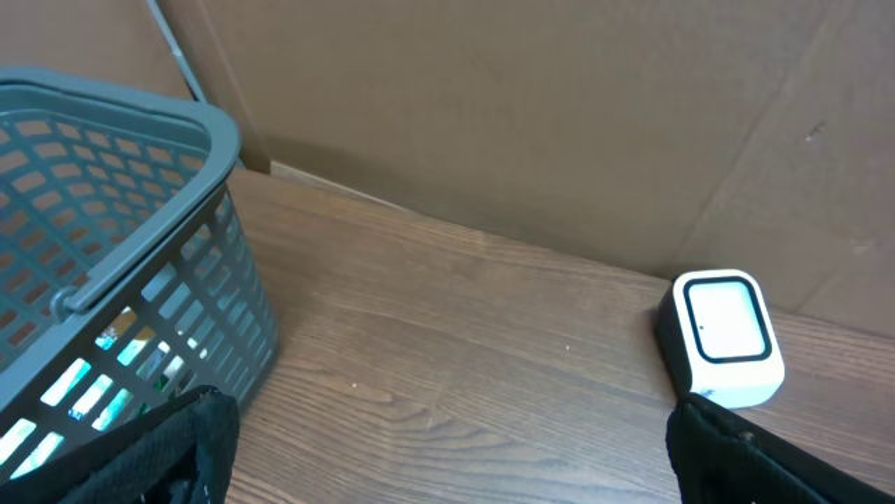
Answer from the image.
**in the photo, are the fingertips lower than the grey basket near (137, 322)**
yes

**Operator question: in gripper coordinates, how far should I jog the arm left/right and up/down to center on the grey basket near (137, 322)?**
19.8 centimetres left, 9.4 centimetres down

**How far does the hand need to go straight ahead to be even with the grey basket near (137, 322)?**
16.7 centimetres

